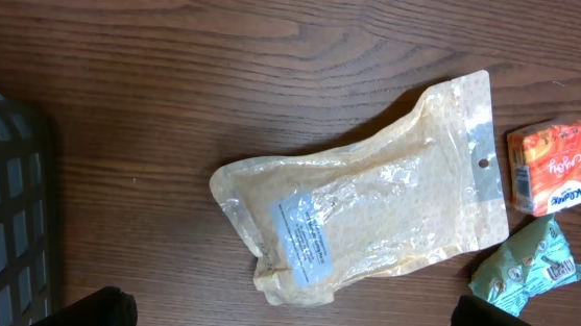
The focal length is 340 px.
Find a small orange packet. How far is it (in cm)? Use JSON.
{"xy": [547, 145], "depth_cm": 27.7}
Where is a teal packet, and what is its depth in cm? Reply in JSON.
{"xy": [531, 266], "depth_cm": 29.5}
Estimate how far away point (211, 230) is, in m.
0.289
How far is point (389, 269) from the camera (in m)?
0.295
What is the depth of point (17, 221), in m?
0.199
